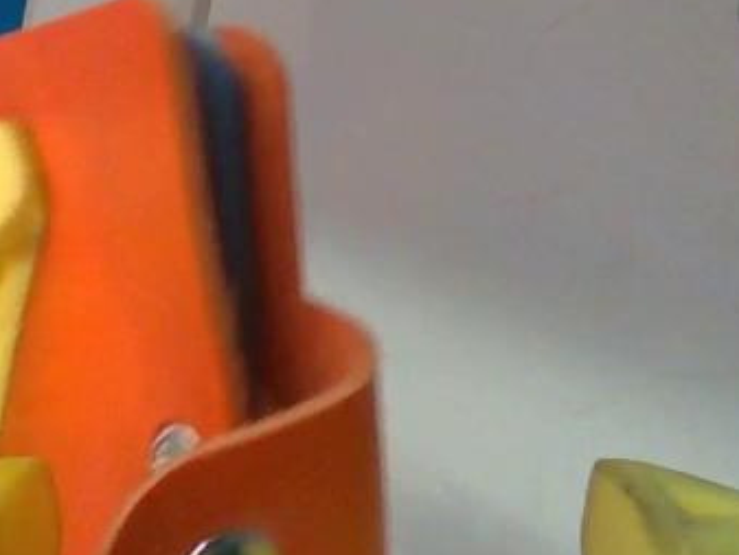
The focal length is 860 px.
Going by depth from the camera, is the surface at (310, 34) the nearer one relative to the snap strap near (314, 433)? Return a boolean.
False
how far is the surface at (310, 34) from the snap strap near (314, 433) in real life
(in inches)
19 in.
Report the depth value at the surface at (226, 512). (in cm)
8 cm.
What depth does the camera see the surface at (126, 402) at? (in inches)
4 in.
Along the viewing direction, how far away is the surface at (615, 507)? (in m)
0.09 m.
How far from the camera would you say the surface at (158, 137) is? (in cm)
8 cm.
